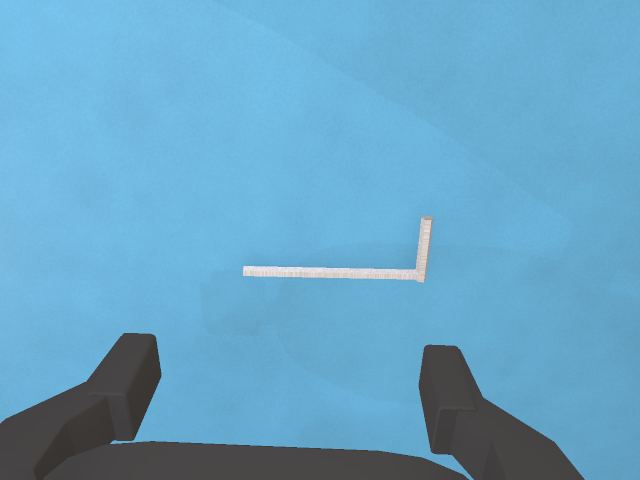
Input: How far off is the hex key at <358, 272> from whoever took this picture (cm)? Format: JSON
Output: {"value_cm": 19.4}
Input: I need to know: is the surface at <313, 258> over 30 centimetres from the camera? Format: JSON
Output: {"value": false}
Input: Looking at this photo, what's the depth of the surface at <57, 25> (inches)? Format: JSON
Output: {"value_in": 6.3}
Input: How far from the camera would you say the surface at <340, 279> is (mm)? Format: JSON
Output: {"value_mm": 199}
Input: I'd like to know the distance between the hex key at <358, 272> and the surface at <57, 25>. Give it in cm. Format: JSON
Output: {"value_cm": 12.6}
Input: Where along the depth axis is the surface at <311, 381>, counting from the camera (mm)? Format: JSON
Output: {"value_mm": 221}
